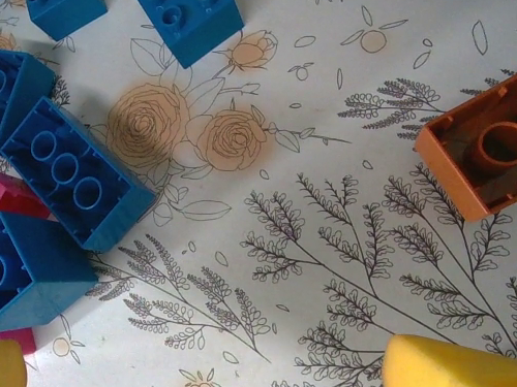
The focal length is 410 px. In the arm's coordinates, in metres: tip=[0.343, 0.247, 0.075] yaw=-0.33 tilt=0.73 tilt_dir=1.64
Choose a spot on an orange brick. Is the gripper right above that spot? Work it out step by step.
Orange brick: at (481, 154)
Spot straight below the gripper: (256, 335)
Error right in the picture ≈ 0.073 m
Error up in the picture ≈ 0.052 m
Picture right, in the arm's axes = (cos(yaw), sin(yaw)) = (cos(-0.33), sin(-0.33)) = (0.946, -0.324)
Picture up, in the arm's axes = (-sin(yaw), cos(yaw)) = (0.324, 0.946)
Move = error right × picture right + error up × picture up = 0.073 × (0.946, -0.324) + 0.052 × (0.324, 0.946) = (0.086, 0.026) m
New position = tip + move = (0.343, 0.247) + (0.086, 0.026) = (0.429, 0.273) m
Length of the move = √(0.086² + 0.026²) = 0.090 m
Lined up (within 0.02 m)? 0.090 ≥ 0.02, so no
